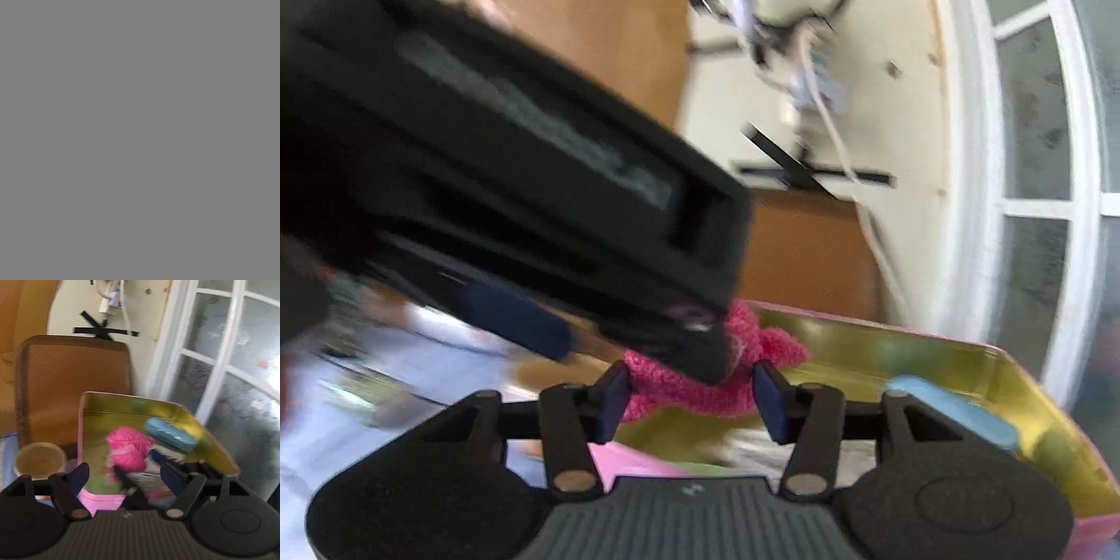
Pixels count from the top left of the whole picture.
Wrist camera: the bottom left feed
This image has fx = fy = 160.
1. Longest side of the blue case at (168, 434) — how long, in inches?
5.6 in end to end.
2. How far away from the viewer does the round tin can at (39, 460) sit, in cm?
Roughly 21.2 cm from the viewpoint.
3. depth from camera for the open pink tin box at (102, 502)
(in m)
0.174 m, roughly.
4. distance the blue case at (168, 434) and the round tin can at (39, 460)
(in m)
Around 0.294 m, point to point.
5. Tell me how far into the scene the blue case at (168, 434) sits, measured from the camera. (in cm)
Approximately 38.7 cm.
